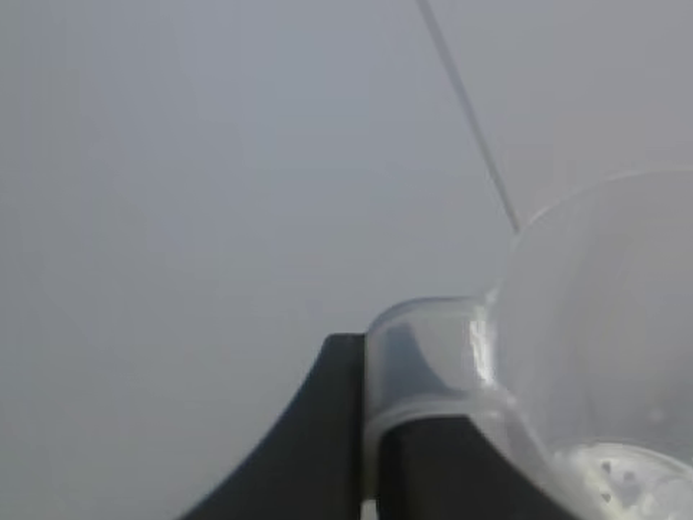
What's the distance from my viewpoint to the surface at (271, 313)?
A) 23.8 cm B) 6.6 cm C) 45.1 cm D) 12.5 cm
C
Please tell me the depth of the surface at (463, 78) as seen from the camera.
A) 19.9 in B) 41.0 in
A
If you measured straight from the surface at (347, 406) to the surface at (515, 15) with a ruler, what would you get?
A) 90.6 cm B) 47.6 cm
B
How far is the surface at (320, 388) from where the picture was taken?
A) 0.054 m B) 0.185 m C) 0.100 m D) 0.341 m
C
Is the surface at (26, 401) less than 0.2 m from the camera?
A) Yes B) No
B
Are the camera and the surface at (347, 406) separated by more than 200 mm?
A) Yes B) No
B
